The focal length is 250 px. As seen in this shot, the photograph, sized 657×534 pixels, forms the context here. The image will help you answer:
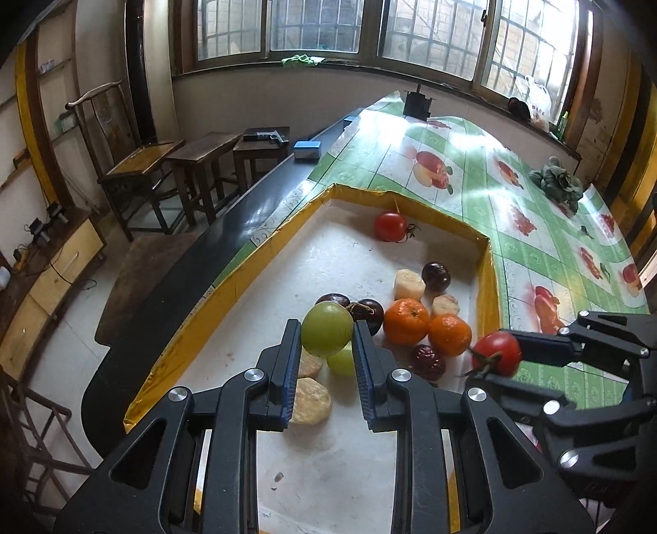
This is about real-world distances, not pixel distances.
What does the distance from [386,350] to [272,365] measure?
0.149ft

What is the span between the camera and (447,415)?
0.064m

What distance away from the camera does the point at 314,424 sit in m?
0.135

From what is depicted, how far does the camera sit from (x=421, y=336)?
0.169 metres

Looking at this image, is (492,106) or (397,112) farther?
(492,106)

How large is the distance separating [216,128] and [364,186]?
5.406ft

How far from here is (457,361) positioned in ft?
0.579

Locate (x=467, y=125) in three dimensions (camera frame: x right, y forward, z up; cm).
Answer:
(36.4, 49.5, 36.4)

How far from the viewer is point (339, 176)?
32.2cm

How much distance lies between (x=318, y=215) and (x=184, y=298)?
0.158 meters

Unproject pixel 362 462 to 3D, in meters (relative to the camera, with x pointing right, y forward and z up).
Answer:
(0.023, 0.124, -0.122)

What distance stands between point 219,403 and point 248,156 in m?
1.199

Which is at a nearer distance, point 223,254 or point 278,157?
point 223,254

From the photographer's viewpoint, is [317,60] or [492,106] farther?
[317,60]

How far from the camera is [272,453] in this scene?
124mm

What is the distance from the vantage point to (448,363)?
6.88 inches

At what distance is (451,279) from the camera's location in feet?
0.779

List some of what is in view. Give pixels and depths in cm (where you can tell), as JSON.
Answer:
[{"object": "green tomato", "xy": [327, 334], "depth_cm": 11.0}, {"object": "leafy vegetable", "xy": [557, 183]}, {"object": "black box", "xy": [417, 103], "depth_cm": 44.0}]
